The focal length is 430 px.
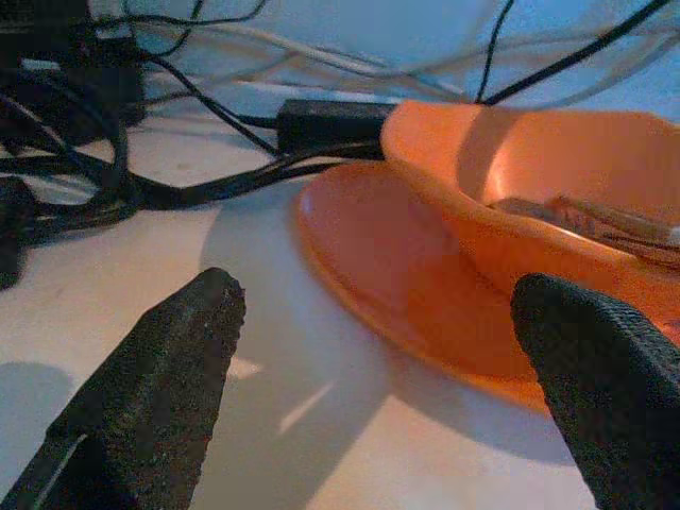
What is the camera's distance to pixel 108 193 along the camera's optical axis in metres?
0.23

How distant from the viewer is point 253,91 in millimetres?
379

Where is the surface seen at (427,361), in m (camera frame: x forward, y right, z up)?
(0.150, 0.030, -0.037)

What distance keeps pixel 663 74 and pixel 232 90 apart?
0.35 m

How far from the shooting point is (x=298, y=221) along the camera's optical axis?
0.24 metres

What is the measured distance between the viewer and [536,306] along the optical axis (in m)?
0.09

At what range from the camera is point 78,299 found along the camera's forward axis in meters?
0.18

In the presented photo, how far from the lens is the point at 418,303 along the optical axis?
0.17 metres

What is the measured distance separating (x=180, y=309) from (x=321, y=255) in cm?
12.6

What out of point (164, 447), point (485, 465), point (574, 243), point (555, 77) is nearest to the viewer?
point (164, 447)

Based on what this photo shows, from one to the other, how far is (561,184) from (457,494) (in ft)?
0.61

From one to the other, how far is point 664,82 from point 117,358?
41.3 centimetres

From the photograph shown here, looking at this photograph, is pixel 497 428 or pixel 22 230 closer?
pixel 497 428

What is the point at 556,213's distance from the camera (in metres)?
0.23

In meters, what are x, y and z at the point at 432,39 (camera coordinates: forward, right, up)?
(0.335, 0.072, 0.169)

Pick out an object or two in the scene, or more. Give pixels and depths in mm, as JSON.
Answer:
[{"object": "plate", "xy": [393, 277], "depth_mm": 190}]

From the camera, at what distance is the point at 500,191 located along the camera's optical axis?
0.24 meters

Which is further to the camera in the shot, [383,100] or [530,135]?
[383,100]
